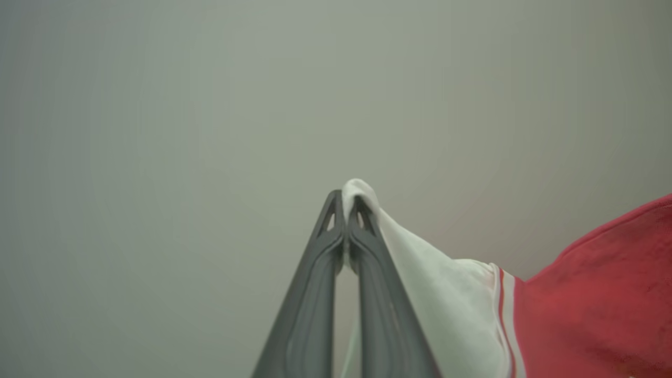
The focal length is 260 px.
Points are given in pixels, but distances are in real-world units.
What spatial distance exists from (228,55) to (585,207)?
589mm

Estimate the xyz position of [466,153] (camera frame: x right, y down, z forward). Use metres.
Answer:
(0.165, -0.033, 0.324)

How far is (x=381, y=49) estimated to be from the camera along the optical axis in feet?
1.156

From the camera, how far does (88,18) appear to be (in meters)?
0.354

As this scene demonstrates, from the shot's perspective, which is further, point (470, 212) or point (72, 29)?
point (72, 29)

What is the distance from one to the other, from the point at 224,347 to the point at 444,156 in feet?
1.116

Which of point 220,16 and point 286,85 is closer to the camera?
point 286,85

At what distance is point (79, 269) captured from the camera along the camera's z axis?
262 millimetres

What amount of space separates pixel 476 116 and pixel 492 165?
6.9 centimetres

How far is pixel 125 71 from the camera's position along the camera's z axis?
359mm

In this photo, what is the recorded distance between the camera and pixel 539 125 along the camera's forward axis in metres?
0.395

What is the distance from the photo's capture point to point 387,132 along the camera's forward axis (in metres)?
0.332

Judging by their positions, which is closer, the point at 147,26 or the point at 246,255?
the point at 246,255

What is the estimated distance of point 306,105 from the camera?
327 millimetres

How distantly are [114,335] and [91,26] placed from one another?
427 mm

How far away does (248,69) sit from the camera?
0.361 meters

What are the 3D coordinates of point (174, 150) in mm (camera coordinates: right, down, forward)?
(-231, -41, 358)

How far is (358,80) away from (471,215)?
220 millimetres

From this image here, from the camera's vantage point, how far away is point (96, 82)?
1.172 ft

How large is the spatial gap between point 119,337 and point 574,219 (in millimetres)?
622

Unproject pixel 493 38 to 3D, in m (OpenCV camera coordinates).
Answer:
(0.238, -0.216, 0.381)
